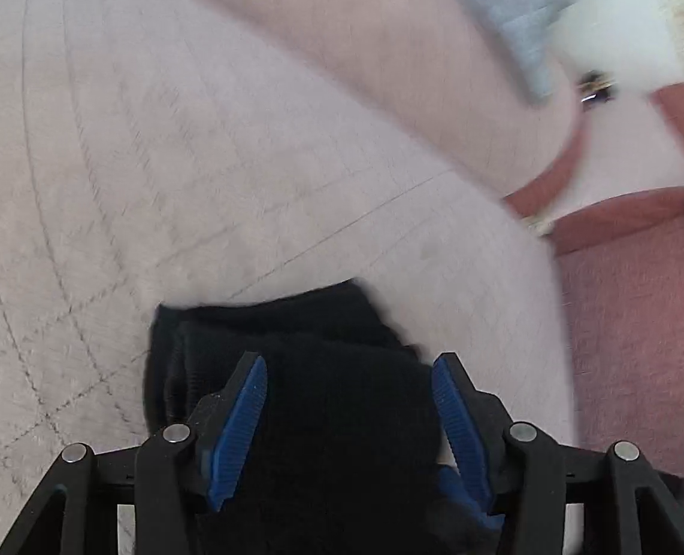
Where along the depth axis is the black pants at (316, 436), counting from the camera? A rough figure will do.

Approximately 18 cm.

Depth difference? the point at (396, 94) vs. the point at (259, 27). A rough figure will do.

Close to 10 cm.

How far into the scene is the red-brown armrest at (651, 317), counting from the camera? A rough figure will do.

Somewhere near 48 cm.

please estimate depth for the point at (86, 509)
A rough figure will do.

About 5 cm.

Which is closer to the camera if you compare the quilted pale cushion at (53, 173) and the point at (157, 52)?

That's the quilted pale cushion at (53, 173).

